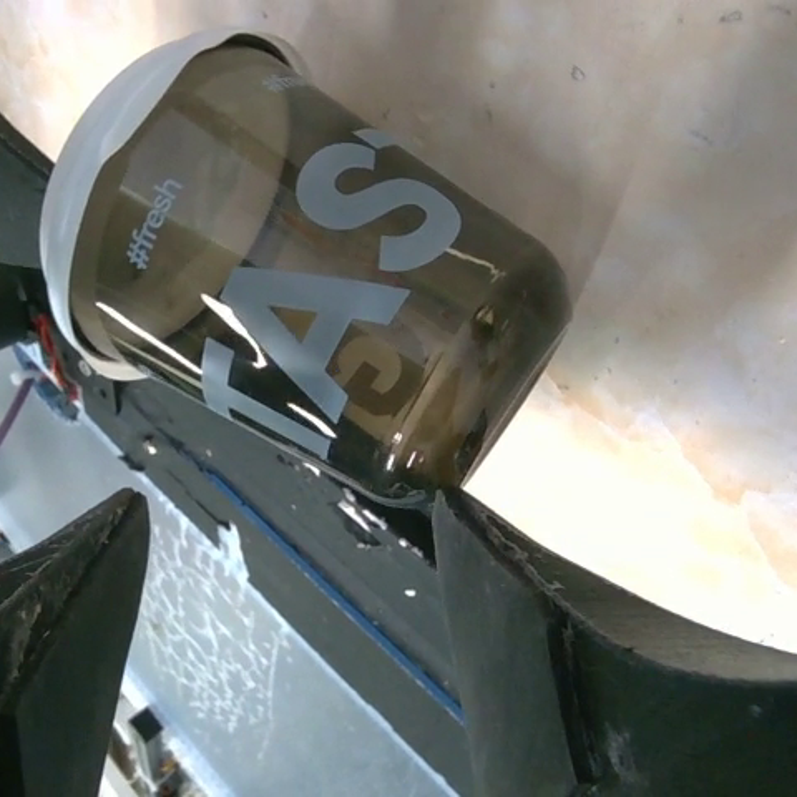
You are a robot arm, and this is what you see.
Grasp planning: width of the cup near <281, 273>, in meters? 0.066
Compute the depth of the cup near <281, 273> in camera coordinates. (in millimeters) 134
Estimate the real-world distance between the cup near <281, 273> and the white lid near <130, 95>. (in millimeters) 48
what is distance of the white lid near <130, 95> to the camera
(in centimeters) 14.1
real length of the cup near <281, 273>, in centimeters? 10.3
